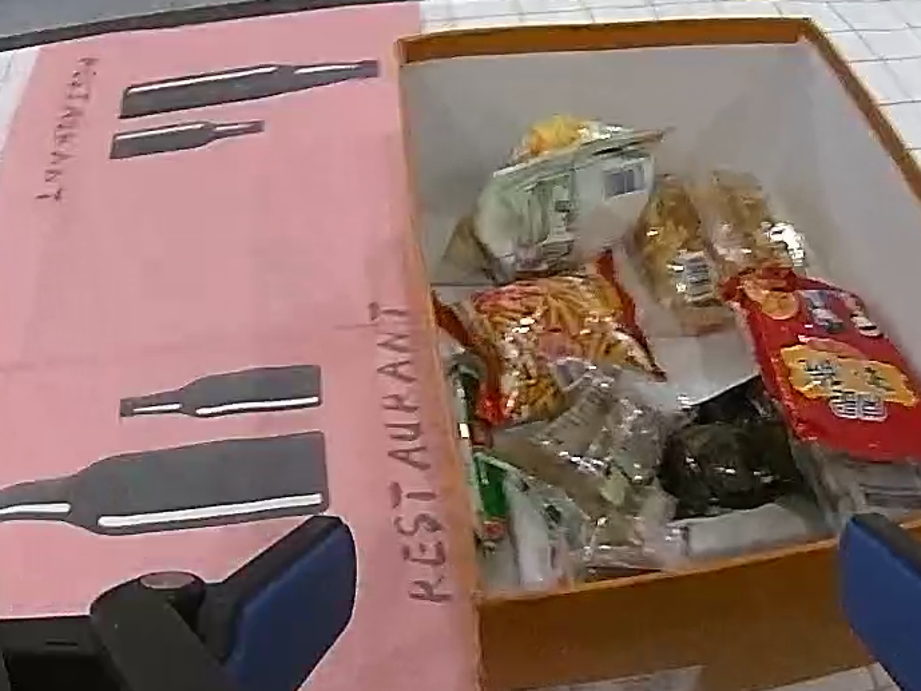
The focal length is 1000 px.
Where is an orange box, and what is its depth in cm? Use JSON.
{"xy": [699, 640], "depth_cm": 29.3}
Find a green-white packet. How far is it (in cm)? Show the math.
Position in the image: (566, 193)
Endpoints: (477, 242), (656, 167)
Apparent span = sqrt((656 - 477)**2 + (242 - 167)**2) = 194 px
True span ~ 8.8 cm
Distance = focal length * true span / apparent span = 1000 * 8.8 / 194 = 45.4 cm
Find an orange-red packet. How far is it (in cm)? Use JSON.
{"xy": [552, 340], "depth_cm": 40.9}
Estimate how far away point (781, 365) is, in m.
0.372
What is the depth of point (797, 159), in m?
0.508
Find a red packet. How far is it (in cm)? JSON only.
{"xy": [846, 386], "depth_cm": 37.8}
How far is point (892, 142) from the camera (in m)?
0.409
